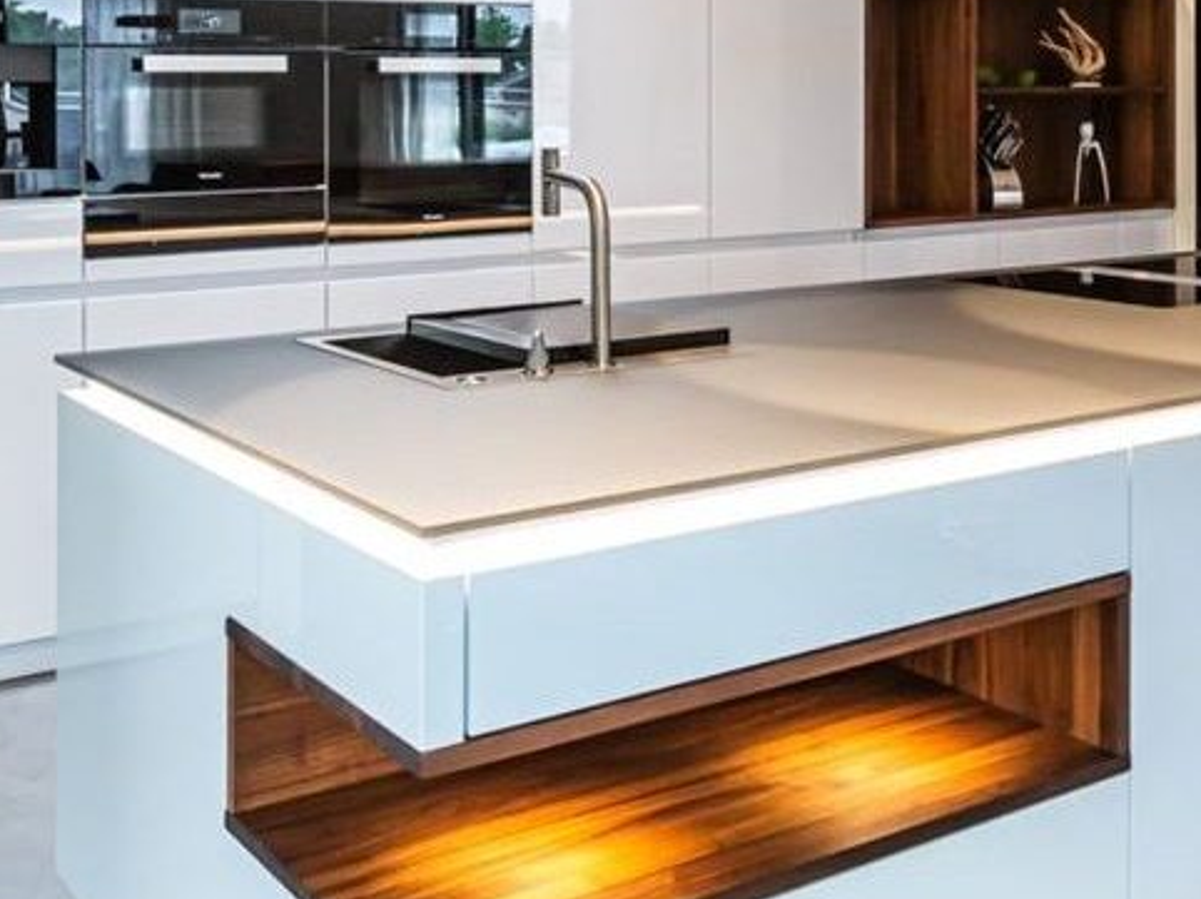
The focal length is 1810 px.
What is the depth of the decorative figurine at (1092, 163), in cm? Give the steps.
Opposite edges: (1092, 121), (1091, 203)
Actual size ≈ 29.2 cm
Size in the image = √((1092 - 1091)² + (203 - 121)²) = 82 px
Distance = focal length · actual size / size in the image = 1810 · 29.2 / 82 = 644.5 cm
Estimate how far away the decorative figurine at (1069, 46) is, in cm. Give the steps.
Opposite edges: (1052, 22), (1103, 82)
Actual size ≈ 27.1 cm
Size in the image = √((1103 - 1052)² + (82 - 22)²) = 79 px
Distance = focal length · actual size / size in the image = 1810 · 27.1 / 79 = 620.9 cm
